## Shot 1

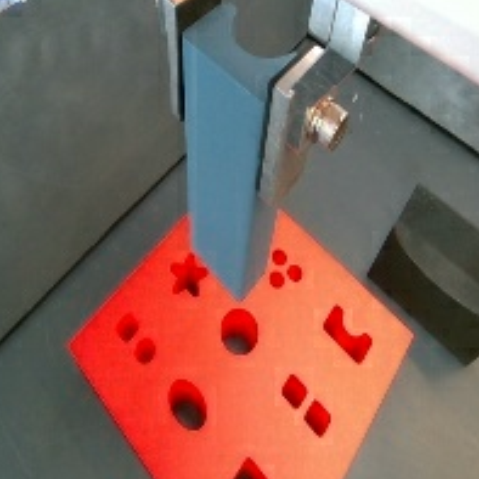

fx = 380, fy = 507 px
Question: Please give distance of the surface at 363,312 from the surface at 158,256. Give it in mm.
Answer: 203mm

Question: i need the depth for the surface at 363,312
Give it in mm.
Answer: 377mm

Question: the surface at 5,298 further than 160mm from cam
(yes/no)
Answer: yes

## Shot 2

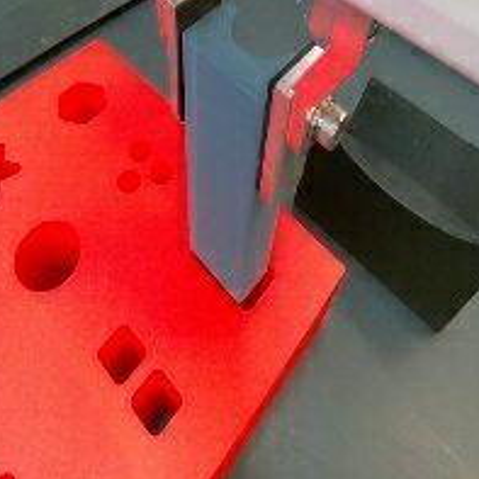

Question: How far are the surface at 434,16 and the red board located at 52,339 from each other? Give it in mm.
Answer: 180mm

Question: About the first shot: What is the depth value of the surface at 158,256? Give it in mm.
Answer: 382mm

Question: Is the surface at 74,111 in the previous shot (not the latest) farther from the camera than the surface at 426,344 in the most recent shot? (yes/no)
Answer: yes

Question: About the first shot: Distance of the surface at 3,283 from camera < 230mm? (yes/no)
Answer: no

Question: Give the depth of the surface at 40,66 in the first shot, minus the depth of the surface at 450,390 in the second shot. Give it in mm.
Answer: 118mm

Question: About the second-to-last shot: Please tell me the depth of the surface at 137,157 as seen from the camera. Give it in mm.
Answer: 456mm

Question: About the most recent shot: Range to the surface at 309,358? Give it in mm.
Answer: 244mm

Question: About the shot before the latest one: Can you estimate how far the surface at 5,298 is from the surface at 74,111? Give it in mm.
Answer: 163mm

